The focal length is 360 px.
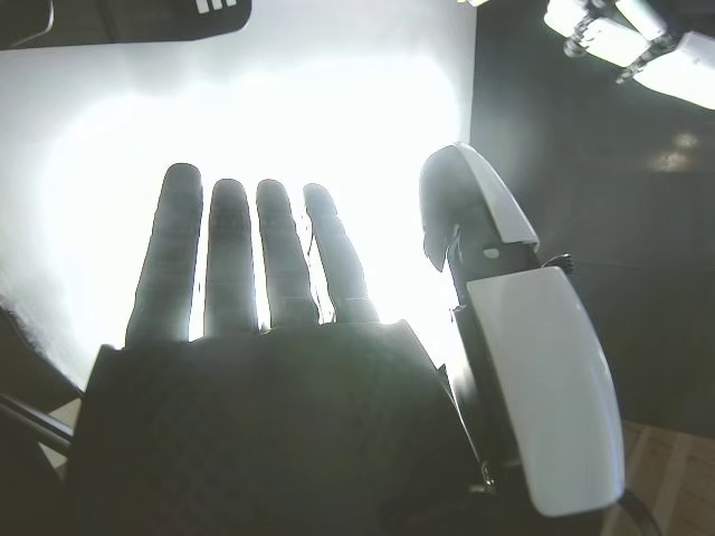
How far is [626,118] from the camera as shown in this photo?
65.3 centimetres

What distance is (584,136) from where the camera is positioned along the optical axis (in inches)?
27.77

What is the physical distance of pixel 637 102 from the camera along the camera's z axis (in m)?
0.633

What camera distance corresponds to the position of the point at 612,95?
2.148 feet

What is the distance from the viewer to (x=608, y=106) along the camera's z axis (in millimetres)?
665

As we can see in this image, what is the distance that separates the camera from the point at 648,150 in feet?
2.139

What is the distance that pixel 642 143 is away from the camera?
2.143 ft
